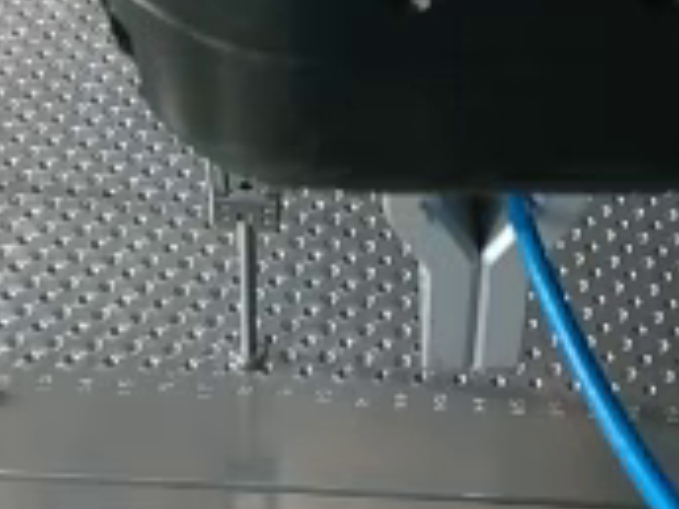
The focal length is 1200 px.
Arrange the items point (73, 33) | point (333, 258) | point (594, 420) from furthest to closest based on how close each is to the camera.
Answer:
1. point (73, 33)
2. point (333, 258)
3. point (594, 420)

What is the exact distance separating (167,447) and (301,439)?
2.57 inches

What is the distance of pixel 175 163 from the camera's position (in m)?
0.720

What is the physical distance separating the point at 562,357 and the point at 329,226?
15.4 centimetres

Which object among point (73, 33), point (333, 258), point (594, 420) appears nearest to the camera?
point (594, 420)

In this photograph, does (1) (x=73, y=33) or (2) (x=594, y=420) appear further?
(1) (x=73, y=33)

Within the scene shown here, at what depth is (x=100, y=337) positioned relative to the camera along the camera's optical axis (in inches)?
24.77

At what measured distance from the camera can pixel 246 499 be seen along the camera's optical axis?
0.567m

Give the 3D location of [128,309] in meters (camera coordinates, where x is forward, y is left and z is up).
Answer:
(0.642, 0.112, -0.029)

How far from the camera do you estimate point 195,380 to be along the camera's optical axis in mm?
612

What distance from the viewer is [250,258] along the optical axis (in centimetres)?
56.6

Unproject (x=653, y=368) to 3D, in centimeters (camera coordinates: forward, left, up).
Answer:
(63.1, -16.6, -6.1)

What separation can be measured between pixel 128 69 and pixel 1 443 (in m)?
0.287

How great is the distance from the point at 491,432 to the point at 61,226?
26.8 cm

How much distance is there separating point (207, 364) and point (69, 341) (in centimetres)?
7.3

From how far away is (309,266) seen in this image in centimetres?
66.8

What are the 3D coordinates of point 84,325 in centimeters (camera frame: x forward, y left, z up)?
(63.4, 13.3, -3.7)

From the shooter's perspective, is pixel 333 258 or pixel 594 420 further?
pixel 333 258

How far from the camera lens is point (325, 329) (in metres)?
0.639

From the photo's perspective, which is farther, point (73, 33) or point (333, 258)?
point (73, 33)

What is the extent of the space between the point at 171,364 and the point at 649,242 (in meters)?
0.284

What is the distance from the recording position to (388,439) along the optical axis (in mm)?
594

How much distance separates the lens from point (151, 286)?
2.147 feet
